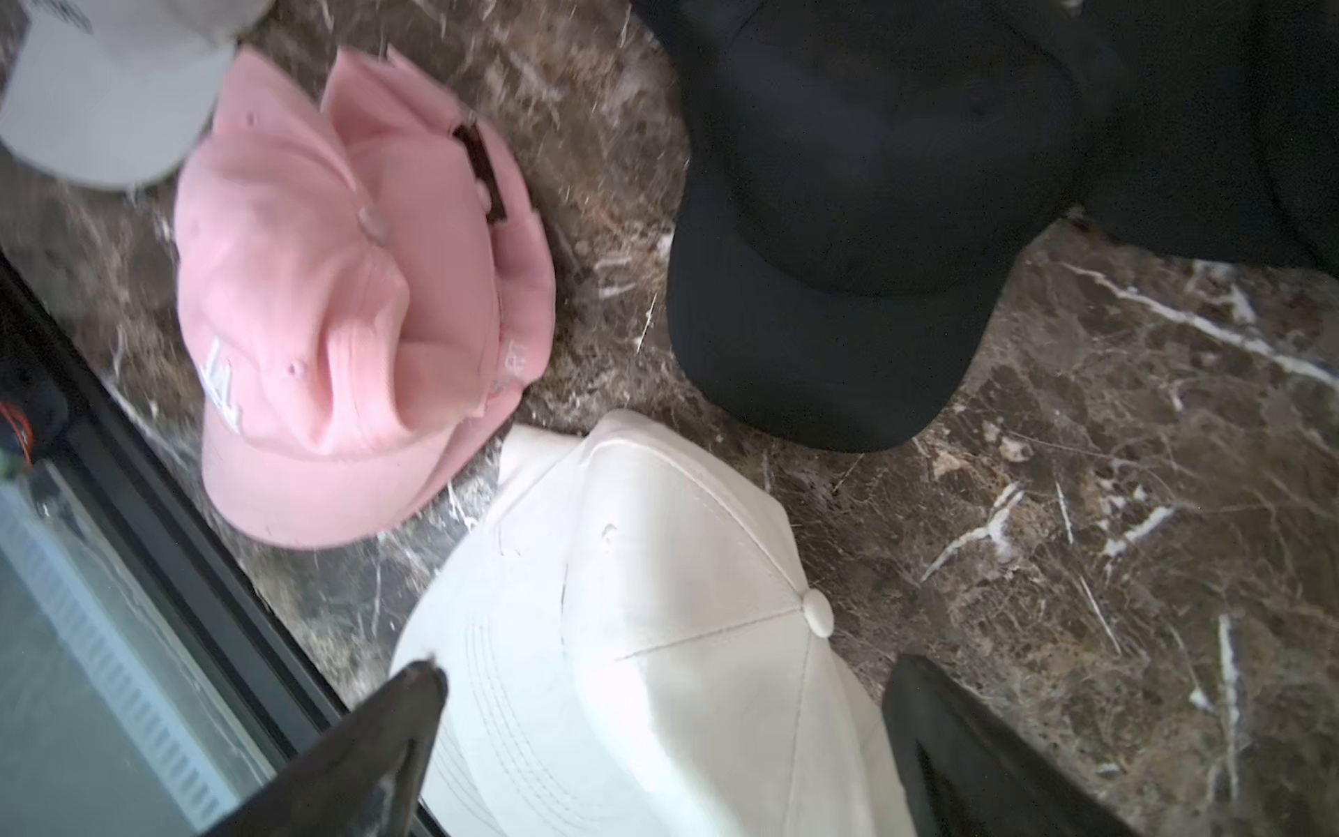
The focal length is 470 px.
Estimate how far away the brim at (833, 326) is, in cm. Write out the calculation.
Physical span ≈ 17.1 cm
Edge pixels: (669, 264), (962, 375)
Apparent span = √((962 − 669)² + (375 − 264)²) = 313 px
Depth = focal length × physical span ÷ apparent span = 470 × 17.1 ÷ 313 = 25.7 cm
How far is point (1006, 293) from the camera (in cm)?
25.8
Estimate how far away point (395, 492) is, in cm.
26.2
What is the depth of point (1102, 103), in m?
0.175
